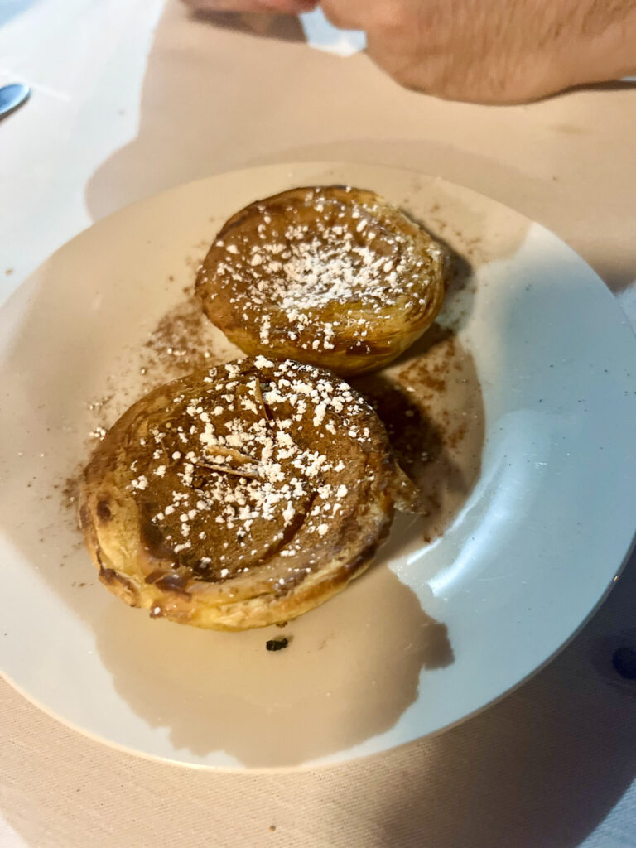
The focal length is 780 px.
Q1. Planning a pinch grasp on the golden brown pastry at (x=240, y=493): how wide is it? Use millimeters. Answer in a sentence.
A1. I'd estimate 80 mm.

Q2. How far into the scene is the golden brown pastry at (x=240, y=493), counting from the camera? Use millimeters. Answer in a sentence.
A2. Its depth is about 201 mm.

